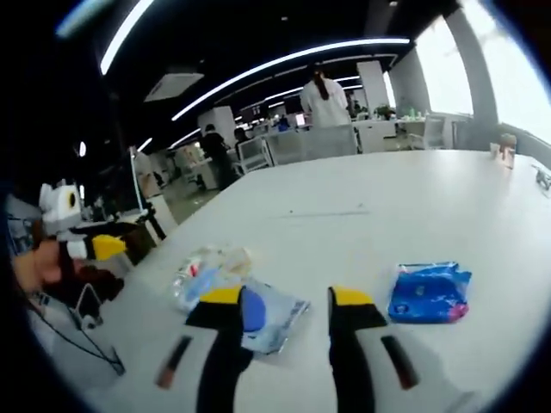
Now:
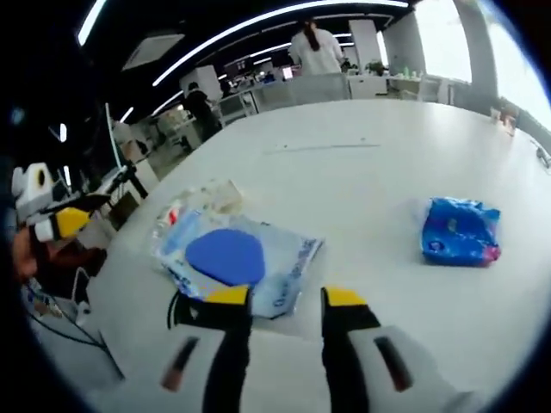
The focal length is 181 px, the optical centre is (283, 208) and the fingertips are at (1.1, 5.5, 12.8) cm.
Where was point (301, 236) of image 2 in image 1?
[295, 298]
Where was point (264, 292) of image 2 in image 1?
[263, 337]
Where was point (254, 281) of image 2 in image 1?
[256, 328]
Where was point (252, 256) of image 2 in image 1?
[256, 309]
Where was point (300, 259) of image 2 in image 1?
[291, 315]
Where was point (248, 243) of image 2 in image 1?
[253, 299]
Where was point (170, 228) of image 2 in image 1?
[191, 280]
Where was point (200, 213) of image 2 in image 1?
[216, 271]
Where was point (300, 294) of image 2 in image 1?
[286, 339]
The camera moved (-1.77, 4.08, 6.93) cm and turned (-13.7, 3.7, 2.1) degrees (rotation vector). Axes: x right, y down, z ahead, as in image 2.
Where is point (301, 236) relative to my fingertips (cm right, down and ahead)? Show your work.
In image 1: (295, 298)
Lens distortion: too large to triangulate
Depth ≈ 21.3 cm
Right of the camera = (x − centre x) × depth / focal length = (301 − 283) × 21.3 / 181 = 2.1 cm
Down from the camera = (y − centre y) × depth / focal length = (236 − 208) × 21.3 / 181 = 3.3 cm
Offset = (right, down, depth) − fingertips = (2.1, 3.3, 21.3) − (1.1, 5.5, 12.8) = (1.0, -2.2, 8.5) cm
Between the fingers? no
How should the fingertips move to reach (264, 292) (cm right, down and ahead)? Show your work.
In image 1: (263, 337)
Lens distortion: too large to triangulate
Depth ≈ 15.6 cm
Right of the camera ≈ -1.7 cm
Down from the camera ≈ 7.9 cm
Offset = (right, down, depth) − fingertips = (-1.7, 7.9, 15.6) − (1.1, 5.5, 12.8) = (-2.8, 2.4, 2.8) cm
Between the fingers? no
